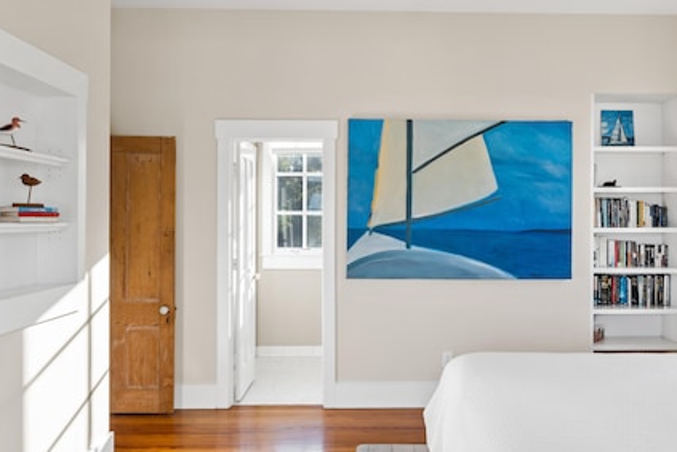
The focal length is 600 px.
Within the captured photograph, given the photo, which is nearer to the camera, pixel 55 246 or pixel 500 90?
pixel 55 246

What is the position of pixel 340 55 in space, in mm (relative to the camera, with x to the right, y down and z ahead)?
(16, -1222, 4246)

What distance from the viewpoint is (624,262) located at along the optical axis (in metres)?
4.37

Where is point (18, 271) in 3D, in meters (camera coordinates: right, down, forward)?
(-1.41, 0.20, 2.76)

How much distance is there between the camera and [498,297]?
4252 mm

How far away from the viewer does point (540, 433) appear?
1.94 metres

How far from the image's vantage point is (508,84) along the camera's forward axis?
4.21 meters

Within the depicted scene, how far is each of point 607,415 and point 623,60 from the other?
305 centimetres

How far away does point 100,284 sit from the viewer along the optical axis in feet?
10.6

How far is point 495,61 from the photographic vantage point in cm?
421

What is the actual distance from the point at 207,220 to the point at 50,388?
175 cm

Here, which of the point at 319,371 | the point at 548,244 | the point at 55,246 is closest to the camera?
the point at 55,246

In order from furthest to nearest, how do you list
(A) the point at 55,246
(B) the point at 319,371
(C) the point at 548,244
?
(B) the point at 319,371
(C) the point at 548,244
(A) the point at 55,246

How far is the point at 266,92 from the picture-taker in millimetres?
4272

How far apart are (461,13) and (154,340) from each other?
3144 mm

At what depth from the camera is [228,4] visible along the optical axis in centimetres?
415

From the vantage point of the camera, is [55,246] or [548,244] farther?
[548,244]

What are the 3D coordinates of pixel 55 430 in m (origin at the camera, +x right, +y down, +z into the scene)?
(-1.28, 0.92, 2.83)

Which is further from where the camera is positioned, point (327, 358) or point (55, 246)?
point (327, 358)

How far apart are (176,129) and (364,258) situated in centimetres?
162

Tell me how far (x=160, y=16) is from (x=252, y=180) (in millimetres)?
1414

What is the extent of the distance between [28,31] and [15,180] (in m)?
0.64

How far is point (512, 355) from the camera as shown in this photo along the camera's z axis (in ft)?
9.94
